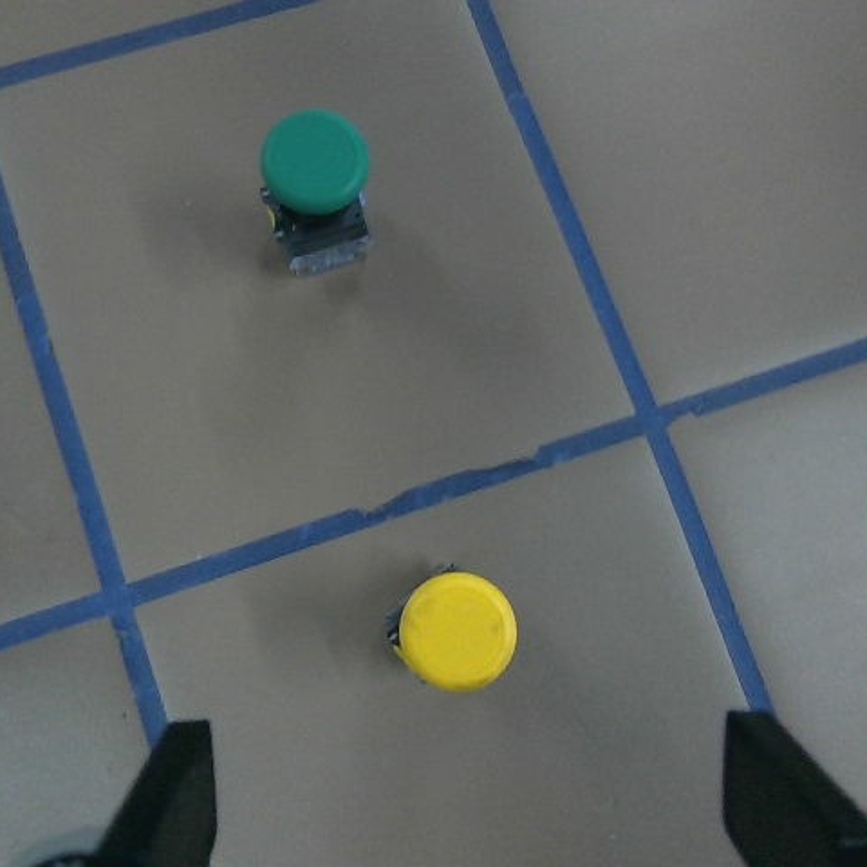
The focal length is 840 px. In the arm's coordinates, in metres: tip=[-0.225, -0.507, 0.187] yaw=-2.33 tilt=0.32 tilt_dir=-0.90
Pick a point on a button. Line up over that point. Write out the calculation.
Button: at (457, 629)
Going straight down, the gripper lands at: (412, 678)
Gap right in the image ≈ 0.012 m
Gap up in the image ≈ 0.019 m
Image right, in the arm's axes = (cos(yaw), sin(yaw)) = (cos(-2.33), sin(-2.33)) = (-0.688, -0.725)
Image up, in the arm's axes = (-sin(yaw), cos(yaw)) = (0.725, -0.688)
Move = gap right × image right + gap up × image up = 0.012 × (-0.688, -0.725) + 0.019 × (0.725, -0.688) = (0.006, -0.022) m
Target = tip + move = (-0.225, -0.507) + (0.006, -0.022) = (-0.219, -0.529) m
Length of the move = √(0.006² + (-0.022)²) = 0.023 m
Lined up to begin with (within 0.02 m)? 0.023 ≥ 0.02, so no
